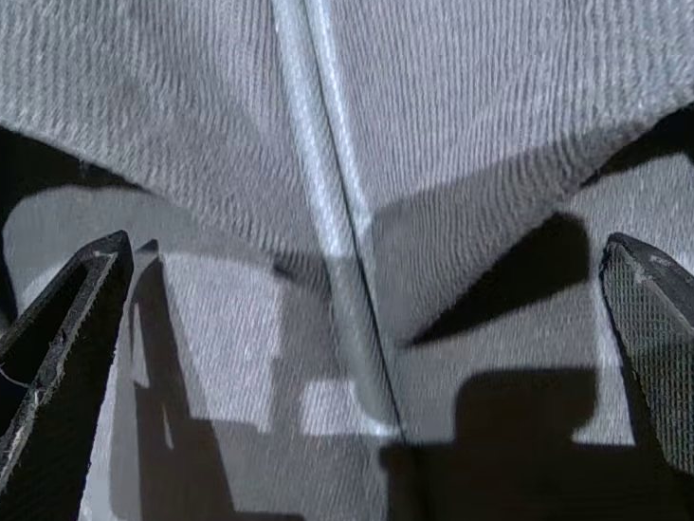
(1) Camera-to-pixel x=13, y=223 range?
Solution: 14.8 centimeters
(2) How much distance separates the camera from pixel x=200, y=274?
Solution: 14.4 centimeters
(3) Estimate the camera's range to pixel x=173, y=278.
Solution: 14.5 centimeters
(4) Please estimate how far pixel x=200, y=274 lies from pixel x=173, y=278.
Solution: 0.7 centimeters
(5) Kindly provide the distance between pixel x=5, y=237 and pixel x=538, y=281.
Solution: 12.6 centimeters
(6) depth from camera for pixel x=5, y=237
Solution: 14.8 centimeters
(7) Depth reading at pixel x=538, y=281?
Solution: 12.8 centimeters
